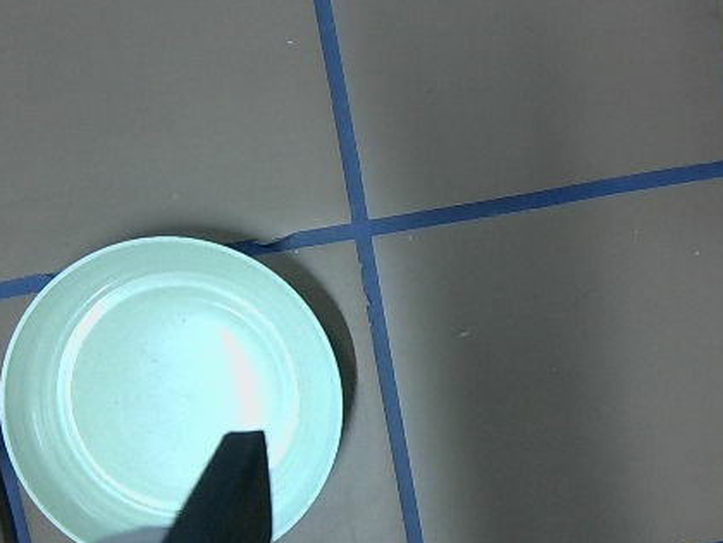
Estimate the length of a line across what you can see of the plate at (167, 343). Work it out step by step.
Actual size ≈ 18.7 cm
Edges: (1, 395), (340, 383)
Size in pixels = √((340 − 1)² + (395 − 383)²) = 339 px
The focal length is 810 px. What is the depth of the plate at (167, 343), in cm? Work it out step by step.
Distance from the camera = focal length × actual size / size in pixels = 810 × 18.7 / 339 = 44.7 cm
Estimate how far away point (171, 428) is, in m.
0.469
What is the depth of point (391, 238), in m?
0.468
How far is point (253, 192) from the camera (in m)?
0.464
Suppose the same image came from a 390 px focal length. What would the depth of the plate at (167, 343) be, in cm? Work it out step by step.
Distance from the camera = focal length × actual size / size in pixels = 390 × 18.7 / 339 = 21.5 cm
